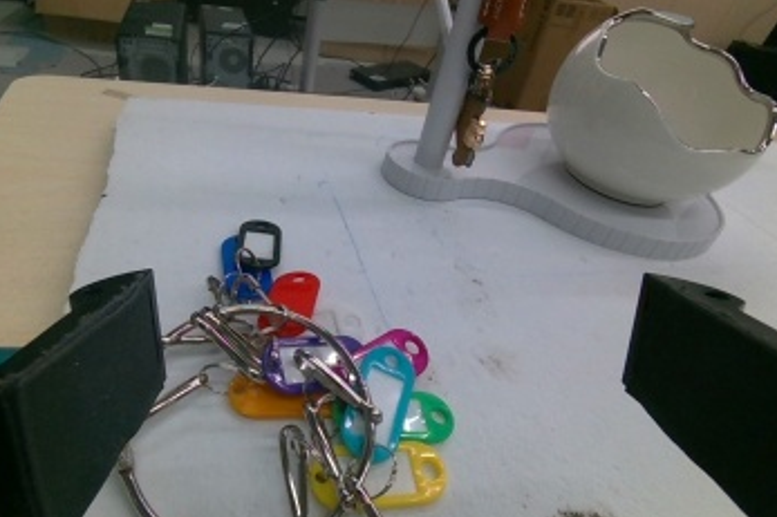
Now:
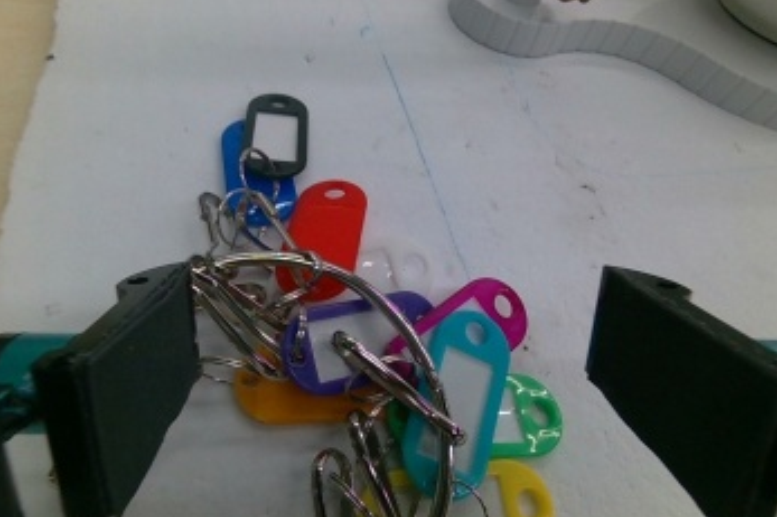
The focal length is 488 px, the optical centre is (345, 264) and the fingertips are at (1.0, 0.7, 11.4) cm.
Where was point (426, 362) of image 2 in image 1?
[357, 372]
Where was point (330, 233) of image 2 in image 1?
[295, 301]
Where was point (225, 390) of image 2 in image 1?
[220, 397]
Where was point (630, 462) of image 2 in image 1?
[503, 449]
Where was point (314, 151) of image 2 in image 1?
[285, 255]
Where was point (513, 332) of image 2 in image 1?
[419, 363]
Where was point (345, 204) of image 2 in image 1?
[306, 285]
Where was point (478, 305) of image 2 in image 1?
[394, 345]
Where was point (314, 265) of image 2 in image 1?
[284, 313]
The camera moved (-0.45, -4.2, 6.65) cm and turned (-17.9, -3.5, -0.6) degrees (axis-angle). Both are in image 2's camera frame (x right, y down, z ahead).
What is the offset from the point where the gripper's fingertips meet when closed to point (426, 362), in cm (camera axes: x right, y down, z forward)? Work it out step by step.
Match in image 1: (357, 372)
Lens distortion: small
Without the rotation = (357, 372) rotated by (17.9, 3.5, 0.6) degrees = (386, 218)
Disparity in y = 218 - 362 = -144 px
Pixels from centre = 218 - 264 = -46 px
Depth = (focal length * move down - pixels from centre * move ahead) / disparity = (488 * (-4.2) - (-46) * 6.65) / (-144) = (-2049.6 - (-305.9)) / (-144) = -1743.7 / (-144) = 12.1 cm
Right of the camera = (x - centre x) * depth / focal length = (426 - 345) * 12.1 / 488 = 2.0 cm
Down from the camera = (y - centre y) * depth / focal length = (362 - 264) * 12.1 / 488 = 2.4 cm
Offset = (right, down, depth) - fingertips = (2.0, 2.4, 12.1) - (1.0, 0.7, 11.4) = (1.0, 1.7, 0.7) cm
Is that point where the fingertips would close? no
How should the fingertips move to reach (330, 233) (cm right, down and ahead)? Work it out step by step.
Match in image 1: (295, 301)
Lens distortion: small
Without the rotation = (295, 301) rotated by (17.9, 3.5, 0.6) degrees = (325, 146)
Disparity in y = 146 - 233 = -87 px
Pixels from centre = 146 - 264 = -118 px
Depth = (focal length * move down - pixels from centre * move ahead) / disparity = (488 * (-4.2) - (-118) * 6.65) / (-87) = (-2049.6 - (-784.7)) / (-87) = -1264.9 / (-87) = 14.5 cm
Right of the camera = (x - centre x) * depth / focal length = (330 - 345) * 14.5 / 488 = -0.4 cm
Down from the camera = (y - centre y) * depth / focal length = (233 - 264) * 14.5 / 488 = -0.9 cm
Offset = (right, down, depth) - fingertips = (-0.4, -0.9, 14.5) - (1.0, 0.7, 11.4) = (-1.4, -1.6, 3.1) cm
Is that point where the fingertips would close? no
